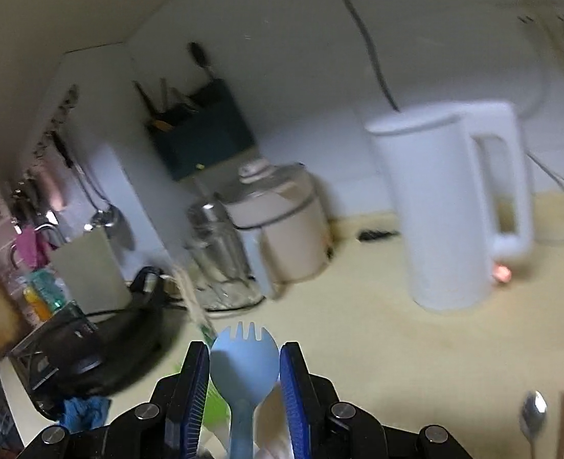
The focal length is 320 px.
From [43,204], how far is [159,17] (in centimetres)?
79.8

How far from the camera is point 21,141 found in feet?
2.648

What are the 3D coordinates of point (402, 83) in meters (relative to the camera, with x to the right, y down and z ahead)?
(0.211, -0.253, 0.473)

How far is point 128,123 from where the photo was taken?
0.645m

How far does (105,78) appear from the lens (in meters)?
0.605

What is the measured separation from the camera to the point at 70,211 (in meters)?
0.839

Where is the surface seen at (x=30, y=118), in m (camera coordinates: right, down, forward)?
(-0.753, -0.385, 0.708)

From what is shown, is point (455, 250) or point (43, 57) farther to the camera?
point (43, 57)

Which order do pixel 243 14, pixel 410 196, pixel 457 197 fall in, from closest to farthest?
pixel 457 197, pixel 410 196, pixel 243 14

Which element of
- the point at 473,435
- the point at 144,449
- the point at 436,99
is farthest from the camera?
the point at 436,99

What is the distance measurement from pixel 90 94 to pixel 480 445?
876 mm

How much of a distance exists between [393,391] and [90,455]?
31.3 centimetres

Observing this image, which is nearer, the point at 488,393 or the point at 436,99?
the point at 488,393

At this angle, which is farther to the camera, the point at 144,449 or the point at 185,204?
the point at 185,204

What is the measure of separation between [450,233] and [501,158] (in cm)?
26.8

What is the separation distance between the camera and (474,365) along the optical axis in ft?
0.886

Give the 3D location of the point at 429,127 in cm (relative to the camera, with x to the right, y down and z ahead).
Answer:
(14.9, -10.5, 28.1)

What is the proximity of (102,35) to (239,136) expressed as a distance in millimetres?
429

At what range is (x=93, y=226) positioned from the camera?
75.3 centimetres

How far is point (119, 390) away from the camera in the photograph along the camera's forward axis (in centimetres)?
44.1

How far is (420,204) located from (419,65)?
28.6cm

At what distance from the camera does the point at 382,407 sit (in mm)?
275

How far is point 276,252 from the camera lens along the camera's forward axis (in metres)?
0.550
